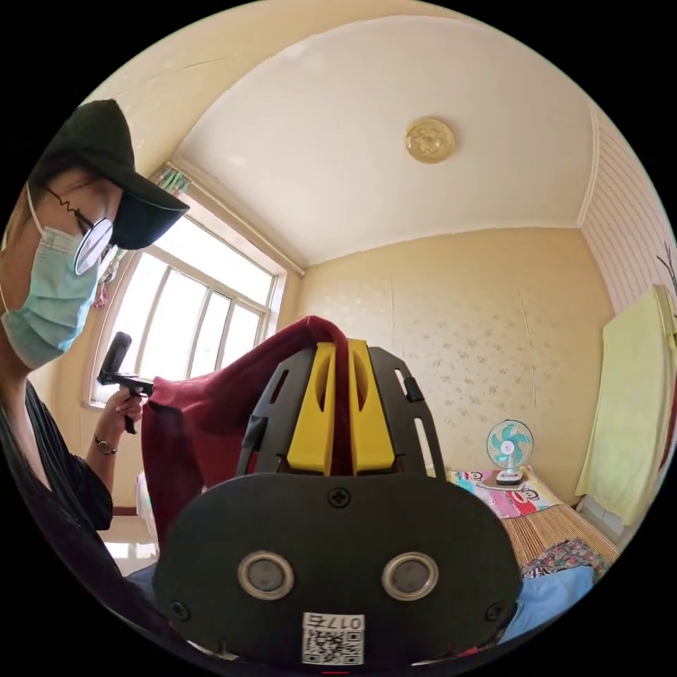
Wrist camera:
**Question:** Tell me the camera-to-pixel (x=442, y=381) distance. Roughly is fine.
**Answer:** Around 1.7 metres.

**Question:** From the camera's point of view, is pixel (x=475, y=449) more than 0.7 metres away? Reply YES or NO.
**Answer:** YES.

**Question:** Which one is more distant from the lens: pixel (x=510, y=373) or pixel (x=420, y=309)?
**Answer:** Pixel (x=420, y=309).

